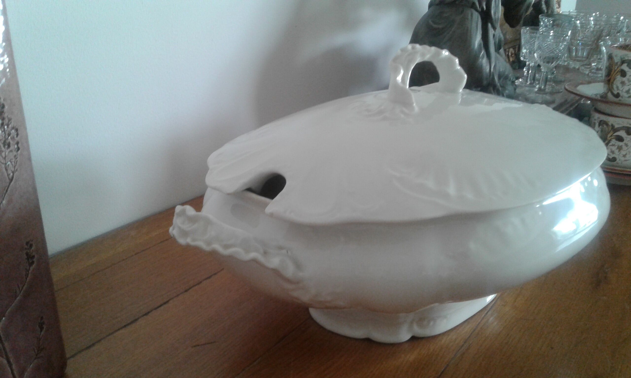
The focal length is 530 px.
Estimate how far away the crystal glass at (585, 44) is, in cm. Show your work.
Endpoints: (590, 17), (577, 67)
True size ~ 11.8 cm
Size in the image = sqrt((590 - 577)**2 + (67 - 17)**2) = 52 px
Depth = focal length * true size / size in the image = 530 * 11.8 / 52 = 120.3 cm
